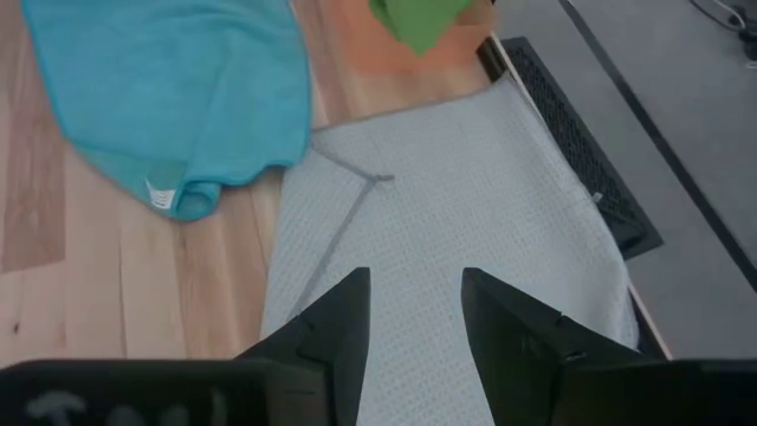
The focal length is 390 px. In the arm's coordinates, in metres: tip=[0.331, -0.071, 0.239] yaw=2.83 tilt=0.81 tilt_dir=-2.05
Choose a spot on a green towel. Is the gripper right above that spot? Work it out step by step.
Green towel: pixel (416, 19)
Going straight down, the gripper lands at: (342, 356)
Error right in the picture ≈ 0.063 m
Error up in the picture ≈ 0.351 m
Picture right, in the arm's axes = (cos(yaw), sin(yaw)) = (cos(2.83), sin(2.83)) = (-0.952, 0.307)
Picture up, in the arm's axes = (-sin(yaw), cos(yaw)) = (-0.307, -0.952)
Move = error right * picture right + error up * picture up = 0.063 * (-0.952, 0.307) + 0.351 * (-0.307, -0.952) = (-0.168, -0.315) m
New position = tip + move = (0.331, -0.071) + (-0.168, -0.315) = (0.163, -0.386) m
Distance to move = sqrt((-0.168)^2 + (-0.315)^2) = 0.357 m
Lined up (within 0.02 m)? 0.357 >= 0.02, so no
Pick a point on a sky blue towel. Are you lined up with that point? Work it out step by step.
Sky blue towel: pixel (178, 76)
Going straight down, the gripper lands at: (342, 356)
Error right in the picture ≈ -0.196 m
Error up in the picture ≈ 0.291 m
Picture right, in the arm's axes = (cos(yaw), sin(yaw)) = (cos(2.83), sin(2.83)) = (-0.952, 0.307)
Picture up, in the arm's axes = (-sin(yaw), cos(yaw)) = (-0.307, -0.952)
Move = error right * picture right + error up * picture up = -0.196 * (-0.952, 0.307) + 0.291 * (-0.307, -0.952) = (0.097, -0.337) m
New position = tip + move = (0.331, -0.071) + (0.097, -0.337) = (0.428, -0.408) m
Distance to move = sqrt(0.097^2 + (-0.337)^2) = 0.351 m
Lined up (within 0.02 m)? 0.351 >= 0.02, so no
